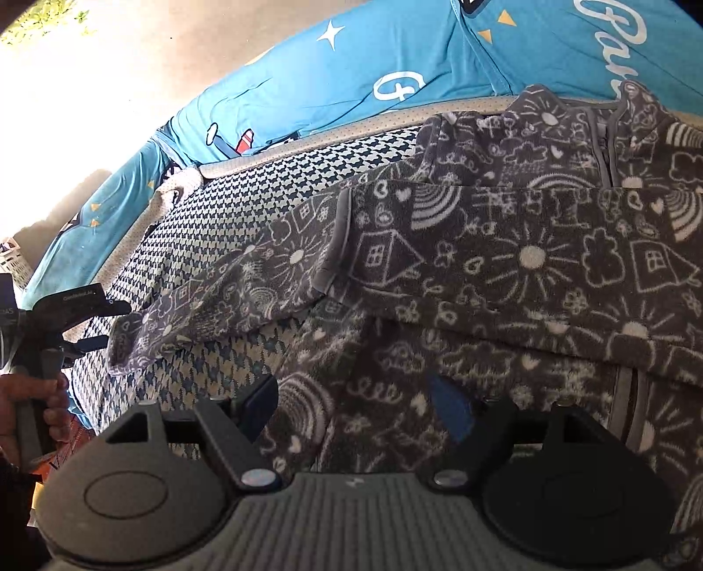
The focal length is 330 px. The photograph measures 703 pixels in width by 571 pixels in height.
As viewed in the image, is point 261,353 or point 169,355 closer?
point 261,353

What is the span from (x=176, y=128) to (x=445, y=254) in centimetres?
73.2

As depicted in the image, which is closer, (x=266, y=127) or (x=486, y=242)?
(x=486, y=242)

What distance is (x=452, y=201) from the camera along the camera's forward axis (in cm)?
20.7

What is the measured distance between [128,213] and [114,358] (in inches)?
15.89

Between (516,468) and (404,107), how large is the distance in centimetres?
42.9

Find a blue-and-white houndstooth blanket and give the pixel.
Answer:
[246, 193]

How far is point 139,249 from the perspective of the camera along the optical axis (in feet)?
1.844

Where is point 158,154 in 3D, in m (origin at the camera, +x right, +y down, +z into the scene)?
(-0.459, -0.354, 0.613)

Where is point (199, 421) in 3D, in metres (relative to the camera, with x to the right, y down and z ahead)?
(-0.041, 0.031, 0.077)

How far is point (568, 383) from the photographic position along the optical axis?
12.7cm

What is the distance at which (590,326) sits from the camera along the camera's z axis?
0.132 m

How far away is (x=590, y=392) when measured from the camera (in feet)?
0.389

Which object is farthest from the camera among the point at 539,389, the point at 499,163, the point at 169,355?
the point at 169,355

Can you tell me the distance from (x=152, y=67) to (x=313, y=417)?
4.082ft

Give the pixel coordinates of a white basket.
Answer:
(13,259)

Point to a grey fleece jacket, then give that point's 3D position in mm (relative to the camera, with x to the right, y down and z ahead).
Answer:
[505, 264], at (89, -24, 176)

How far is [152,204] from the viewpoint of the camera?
0.624 metres

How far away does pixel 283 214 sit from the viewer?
14.47 inches

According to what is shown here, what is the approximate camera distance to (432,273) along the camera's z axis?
0.193 m
